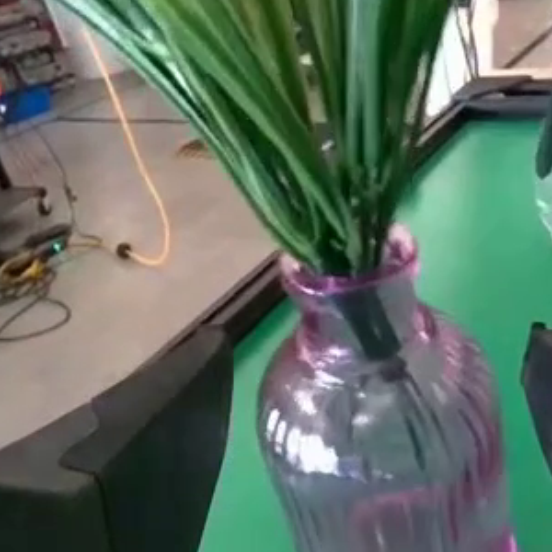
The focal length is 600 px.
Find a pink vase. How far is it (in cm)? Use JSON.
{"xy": [378, 448], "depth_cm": 12.8}
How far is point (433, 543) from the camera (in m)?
0.138
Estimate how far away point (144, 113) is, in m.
4.523
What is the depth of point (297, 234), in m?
0.118
